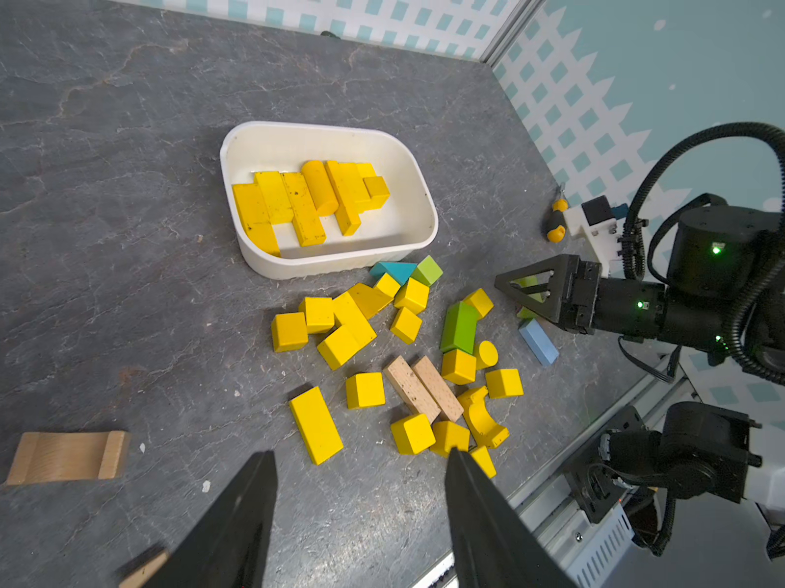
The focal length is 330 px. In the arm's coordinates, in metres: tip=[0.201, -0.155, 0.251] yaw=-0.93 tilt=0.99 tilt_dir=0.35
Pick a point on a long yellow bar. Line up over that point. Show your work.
Long yellow bar: pixel (317, 425)
Going straight down, the gripper lands at: (251, 464)
Gap right in the image ≈ 0.054 m
Gap up in the image ≈ 0.031 m
Image right, in the arm's axes = (cos(yaw), sin(yaw)) = (cos(-0.93), sin(-0.93)) = (0.598, -0.802)
Image up, in the arm's axes = (-sin(yaw), cos(yaw)) = (0.802, 0.598)
Move = gap right * image right + gap up * image up = 0.054 * (0.598, -0.802) + 0.031 * (0.802, 0.598) = (0.057, -0.025) m
Goal = tip + move = (0.201, -0.155) + (0.057, -0.025) = (0.258, -0.180) m
Length of the move = sqrt(0.057^2 + (-0.025)^2) = 0.062 m
Lined up already (within 0.02 m)? 0.062 >= 0.02, so no
